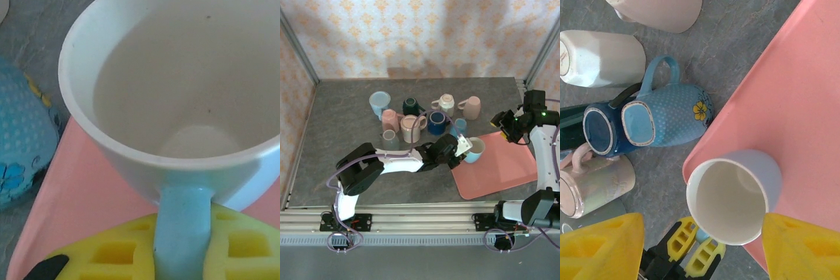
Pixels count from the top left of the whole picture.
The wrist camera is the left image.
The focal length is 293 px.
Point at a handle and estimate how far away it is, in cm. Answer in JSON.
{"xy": [183, 229], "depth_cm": 6.7}
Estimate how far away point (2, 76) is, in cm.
14.1
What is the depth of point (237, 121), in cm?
14.7
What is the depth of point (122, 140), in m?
0.129
